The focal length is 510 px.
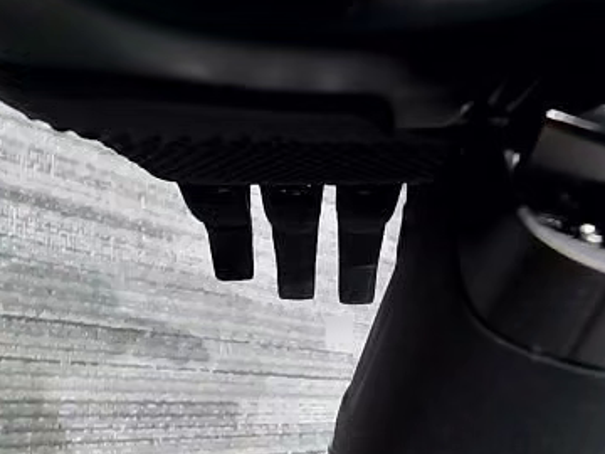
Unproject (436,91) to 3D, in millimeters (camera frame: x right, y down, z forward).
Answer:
(13, -13, 53)

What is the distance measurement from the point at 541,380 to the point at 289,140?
4.0 cm

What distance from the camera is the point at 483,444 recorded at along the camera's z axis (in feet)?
0.184

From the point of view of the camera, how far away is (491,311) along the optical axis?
0.051m

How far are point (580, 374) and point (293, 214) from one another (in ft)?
0.383

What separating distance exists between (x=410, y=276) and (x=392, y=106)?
19 millimetres

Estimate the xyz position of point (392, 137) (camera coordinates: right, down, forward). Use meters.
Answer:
(0.010, -0.010, 0.061)

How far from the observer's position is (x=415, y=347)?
0.057 m

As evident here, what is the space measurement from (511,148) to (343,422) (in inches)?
1.69

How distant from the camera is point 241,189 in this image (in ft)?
0.542

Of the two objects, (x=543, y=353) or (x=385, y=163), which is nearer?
(x=543, y=353)

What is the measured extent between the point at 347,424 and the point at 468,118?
0.043 meters

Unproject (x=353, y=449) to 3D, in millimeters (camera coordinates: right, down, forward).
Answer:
(7, 31, 66)

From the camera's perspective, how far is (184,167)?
0.256 feet

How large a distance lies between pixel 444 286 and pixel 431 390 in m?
0.012

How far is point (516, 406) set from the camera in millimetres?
53

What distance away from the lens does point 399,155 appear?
68mm

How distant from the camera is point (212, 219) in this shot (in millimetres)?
175

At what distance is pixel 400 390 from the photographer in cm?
5.9

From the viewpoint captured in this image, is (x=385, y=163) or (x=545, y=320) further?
(x=385, y=163)
